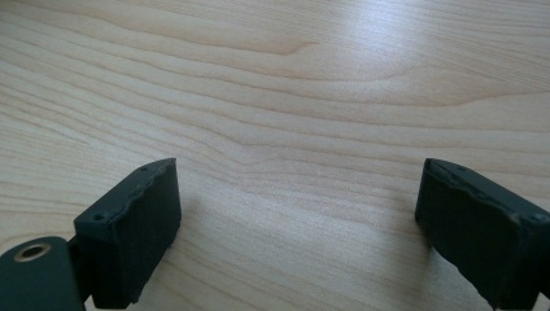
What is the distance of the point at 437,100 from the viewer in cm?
12.4

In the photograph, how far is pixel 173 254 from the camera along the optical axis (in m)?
0.094

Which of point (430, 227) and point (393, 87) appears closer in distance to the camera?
point (430, 227)

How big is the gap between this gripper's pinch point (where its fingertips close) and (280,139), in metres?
0.015

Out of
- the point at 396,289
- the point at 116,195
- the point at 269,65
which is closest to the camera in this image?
the point at 116,195

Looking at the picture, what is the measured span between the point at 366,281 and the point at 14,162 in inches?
5.43

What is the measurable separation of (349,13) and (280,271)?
5.35 inches

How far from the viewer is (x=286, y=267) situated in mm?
92

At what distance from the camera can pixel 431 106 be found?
0.401ft

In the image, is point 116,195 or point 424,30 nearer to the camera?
point 116,195

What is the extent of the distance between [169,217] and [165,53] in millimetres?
93

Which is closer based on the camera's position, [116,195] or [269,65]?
[116,195]

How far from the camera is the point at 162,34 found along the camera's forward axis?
0.145 metres

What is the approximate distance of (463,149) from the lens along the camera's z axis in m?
0.112

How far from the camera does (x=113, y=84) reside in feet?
0.423

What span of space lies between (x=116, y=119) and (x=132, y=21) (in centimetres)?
6.5

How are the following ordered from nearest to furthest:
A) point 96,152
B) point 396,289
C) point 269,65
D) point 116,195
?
point 116,195 < point 396,289 < point 96,152 < point 269,65

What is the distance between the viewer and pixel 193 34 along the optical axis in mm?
145

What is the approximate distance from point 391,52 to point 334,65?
3.0 centimetres

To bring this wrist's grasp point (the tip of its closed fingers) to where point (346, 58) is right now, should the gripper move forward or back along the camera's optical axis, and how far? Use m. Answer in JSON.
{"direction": "forward", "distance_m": 0.024}

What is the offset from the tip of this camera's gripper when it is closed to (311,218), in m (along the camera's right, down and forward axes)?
(0.004, 0.016, -0.013)

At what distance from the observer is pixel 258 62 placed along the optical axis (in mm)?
135

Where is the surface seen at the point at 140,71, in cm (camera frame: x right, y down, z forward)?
(-6.3, -3.9, 13.3)

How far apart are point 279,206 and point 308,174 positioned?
0.017 m

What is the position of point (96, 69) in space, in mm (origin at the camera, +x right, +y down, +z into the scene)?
(-85, -41, 134)

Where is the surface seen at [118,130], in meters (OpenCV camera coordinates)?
(-0.065, -0.010, 0.117)

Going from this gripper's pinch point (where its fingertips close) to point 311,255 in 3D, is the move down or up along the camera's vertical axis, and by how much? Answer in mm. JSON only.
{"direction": "down", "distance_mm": 27}
